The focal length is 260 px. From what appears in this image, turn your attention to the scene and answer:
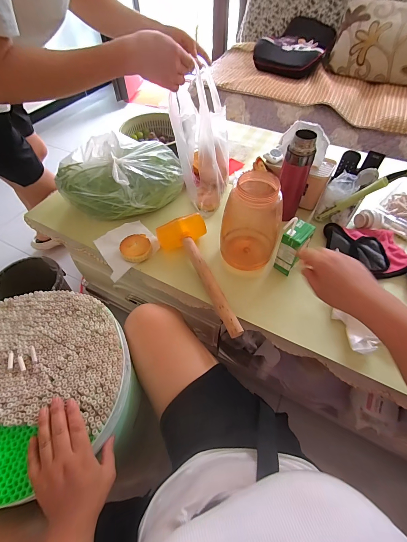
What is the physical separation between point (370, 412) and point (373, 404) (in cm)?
2.4

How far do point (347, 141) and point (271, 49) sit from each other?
2.365 feet

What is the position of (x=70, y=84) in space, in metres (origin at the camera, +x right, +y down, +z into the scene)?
(-0.253, -0.355, 0.492)

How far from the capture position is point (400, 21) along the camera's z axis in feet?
4.39

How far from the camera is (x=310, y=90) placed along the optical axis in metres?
1.30

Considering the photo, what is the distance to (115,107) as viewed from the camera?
234.0cm

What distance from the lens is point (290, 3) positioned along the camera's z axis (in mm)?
1551

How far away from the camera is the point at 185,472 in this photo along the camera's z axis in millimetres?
390

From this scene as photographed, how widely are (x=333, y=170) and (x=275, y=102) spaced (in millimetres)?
864

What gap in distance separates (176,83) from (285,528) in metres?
0.73

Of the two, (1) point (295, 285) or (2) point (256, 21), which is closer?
(1) point (295, 285)

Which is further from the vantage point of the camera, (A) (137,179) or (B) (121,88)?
(B) (121,88)

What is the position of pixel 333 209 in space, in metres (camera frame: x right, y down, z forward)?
(0.322, -0.152, 0.643)

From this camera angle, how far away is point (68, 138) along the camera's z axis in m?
2.08

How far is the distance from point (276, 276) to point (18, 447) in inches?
21.54

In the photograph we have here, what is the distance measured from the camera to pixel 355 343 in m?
0.48

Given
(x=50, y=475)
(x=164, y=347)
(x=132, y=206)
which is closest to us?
(x=50, y=475)

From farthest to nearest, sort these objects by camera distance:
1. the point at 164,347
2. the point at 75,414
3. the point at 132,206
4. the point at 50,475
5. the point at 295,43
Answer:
the point at 295,43 → the point at 132,206 → the point at 164,347 → the point at 75,414 → the point at 50,475

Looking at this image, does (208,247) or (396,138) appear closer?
(208,247)

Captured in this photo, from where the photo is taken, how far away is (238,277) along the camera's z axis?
600mm

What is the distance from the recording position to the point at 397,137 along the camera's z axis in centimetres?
117.5

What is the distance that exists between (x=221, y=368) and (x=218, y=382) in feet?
0.09

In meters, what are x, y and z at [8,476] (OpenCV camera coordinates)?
(-0.273, 0.288, 0.363)
